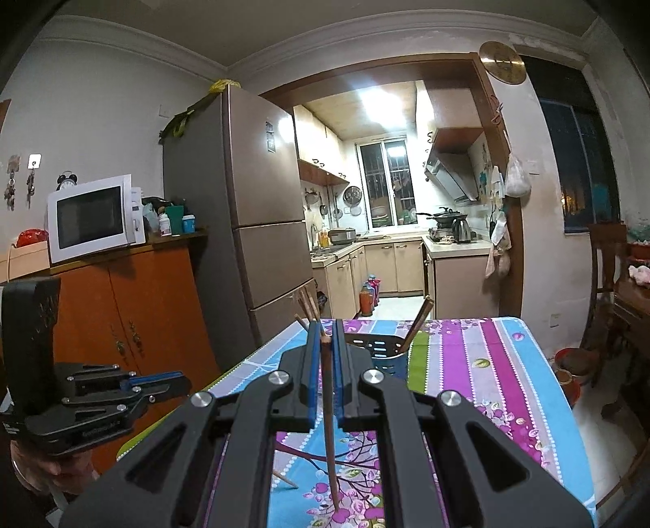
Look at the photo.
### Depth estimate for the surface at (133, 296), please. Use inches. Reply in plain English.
The surface at (133, 296) appears at a camera distance of 27.9 in.

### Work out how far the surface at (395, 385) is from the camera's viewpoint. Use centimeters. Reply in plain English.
Relative to the camera, the surface at (395, 385) sits at a depth of 7.4 cm.

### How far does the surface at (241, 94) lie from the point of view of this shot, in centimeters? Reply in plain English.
Along the camera's viewing axis, the surface at (241, 94) is 92.2 cm out.

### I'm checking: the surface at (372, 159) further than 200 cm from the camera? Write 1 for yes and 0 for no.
1

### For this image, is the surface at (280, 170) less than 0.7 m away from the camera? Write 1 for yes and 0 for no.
0

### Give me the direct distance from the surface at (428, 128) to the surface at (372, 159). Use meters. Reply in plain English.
The surface at (372, 159) lies at a distance from the surface at (428, 128) of about 1.727 m.

